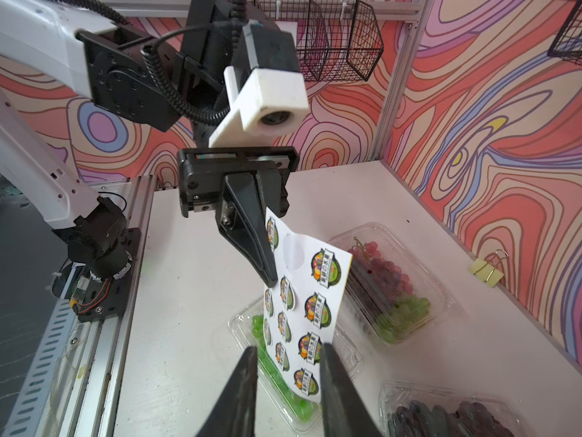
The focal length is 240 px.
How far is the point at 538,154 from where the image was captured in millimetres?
452

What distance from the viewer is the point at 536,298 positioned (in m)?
0.484

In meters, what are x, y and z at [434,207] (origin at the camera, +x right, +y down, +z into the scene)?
(0.408, -0.029, 0.693)

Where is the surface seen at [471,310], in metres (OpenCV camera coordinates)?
(0.353, 0.167, 0.477)

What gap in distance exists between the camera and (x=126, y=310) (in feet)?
1.452

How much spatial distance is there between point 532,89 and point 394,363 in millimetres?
522

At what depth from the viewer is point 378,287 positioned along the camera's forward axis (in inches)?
17.06

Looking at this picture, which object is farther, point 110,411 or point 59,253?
point 59,253

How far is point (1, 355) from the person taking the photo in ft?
1.248

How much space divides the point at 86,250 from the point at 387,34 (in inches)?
32.40

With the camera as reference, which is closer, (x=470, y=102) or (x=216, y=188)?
(x=216, y=188)

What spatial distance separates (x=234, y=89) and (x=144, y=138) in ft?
2.048

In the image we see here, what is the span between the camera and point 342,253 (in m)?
0.129

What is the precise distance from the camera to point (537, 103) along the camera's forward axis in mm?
443

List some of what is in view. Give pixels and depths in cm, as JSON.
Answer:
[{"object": "sticker sheet", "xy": [308, 303], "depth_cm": 15.7}]

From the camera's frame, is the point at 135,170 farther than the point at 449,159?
Yes

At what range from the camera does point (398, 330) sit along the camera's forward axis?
0.394 meters

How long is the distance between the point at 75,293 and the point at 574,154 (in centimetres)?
88.5
